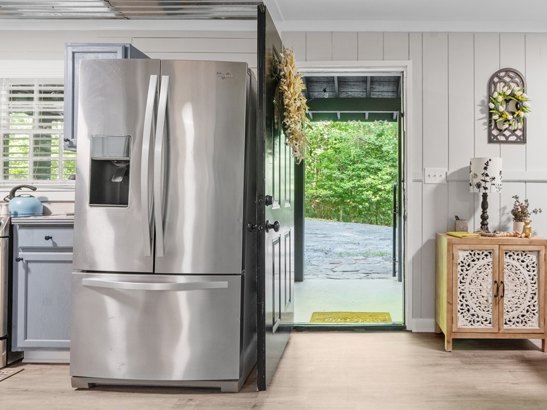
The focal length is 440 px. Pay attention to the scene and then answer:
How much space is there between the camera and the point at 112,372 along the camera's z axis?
251 centimetres

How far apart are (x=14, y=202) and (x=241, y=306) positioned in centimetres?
191

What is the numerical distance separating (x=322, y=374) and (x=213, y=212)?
3.98 ft

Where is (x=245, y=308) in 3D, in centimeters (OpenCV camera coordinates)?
(-16, 59, 257)

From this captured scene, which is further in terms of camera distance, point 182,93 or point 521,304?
point 521,304

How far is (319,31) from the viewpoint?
3.60 metres

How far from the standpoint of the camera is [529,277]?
3.03 metres

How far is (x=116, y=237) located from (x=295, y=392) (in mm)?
1309

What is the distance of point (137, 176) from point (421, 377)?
2030 mm

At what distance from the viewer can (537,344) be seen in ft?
10.6

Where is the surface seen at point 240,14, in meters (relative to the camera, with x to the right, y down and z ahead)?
(-0.25, -1.50, 3.47)

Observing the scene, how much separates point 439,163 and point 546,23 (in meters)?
1.41

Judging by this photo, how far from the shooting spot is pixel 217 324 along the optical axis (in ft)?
7.99

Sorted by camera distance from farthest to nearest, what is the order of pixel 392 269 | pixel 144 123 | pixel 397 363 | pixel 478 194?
1. pixel 392 269
2. pixel 478 194
3. pixel 397 363
4. pixel 144 123

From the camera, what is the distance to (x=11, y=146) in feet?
12.0

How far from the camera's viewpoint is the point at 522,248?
303cm

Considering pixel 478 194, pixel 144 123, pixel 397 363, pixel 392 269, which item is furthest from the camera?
pixel 392 269

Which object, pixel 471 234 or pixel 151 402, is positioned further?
pixel 471 234

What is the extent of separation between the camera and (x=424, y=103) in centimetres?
355

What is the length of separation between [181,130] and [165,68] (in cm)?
35

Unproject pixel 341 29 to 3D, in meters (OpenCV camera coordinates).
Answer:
(0.56, -1.44, 3.57)

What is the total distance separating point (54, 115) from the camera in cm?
365

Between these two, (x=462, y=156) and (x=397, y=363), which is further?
(x=462, y=156)
